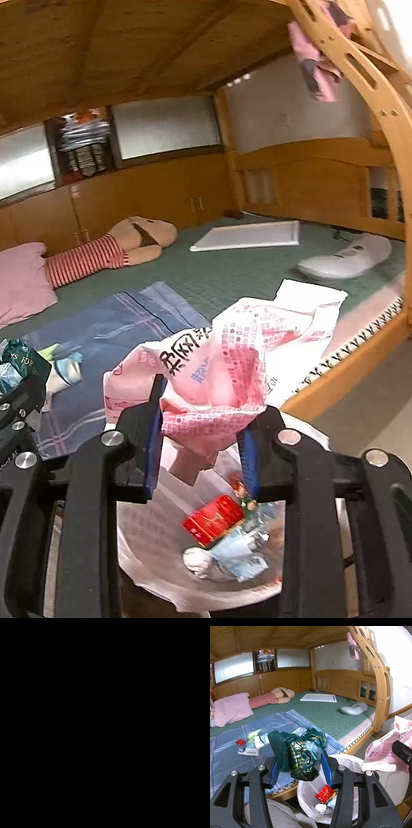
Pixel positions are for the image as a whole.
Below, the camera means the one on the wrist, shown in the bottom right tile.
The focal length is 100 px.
Camera-to-blue blanket at pixel (227, 756) range?
(1) 18.5cm (2) 38.3cm

(2) 38.3cm

What is the true 3D distance from the crumpled dark green wrapper at pixel (300, 750) to the blue blanket at pixel (227, 756)?
(1) 58.1cm (2) 28.2cm

(1) 58.1cm

Nearer to camera: the point at (243, 699), or the white toothpaste box at pixel (249, 751)?
(1) the point at (243, 699) (2) the white toothpaste box at pixel (249, 751)

(2) the white toothpaste box at pixel (249, 751)

Not the pixel distance, the real one: how far is the small red scrap at pixel (240, 742) from the white toothpaste box at pixel (249, 751)?
(1) 6.0cm (2) 12.4cm

(2) 12.4cm

Out of the crumpled dark green wrapper at pixel (300, 750) and the small red scrap at pixel (240, 742), which is closer in?
(1) the small red scrap (2) the crumpled dark green wrapper

(2) the crumpled dark green wrapper

Is it the case that the point at (312, 792) lies farther from the camera than the point at (271, 663)?
(1) No (2) Yes

(1) No

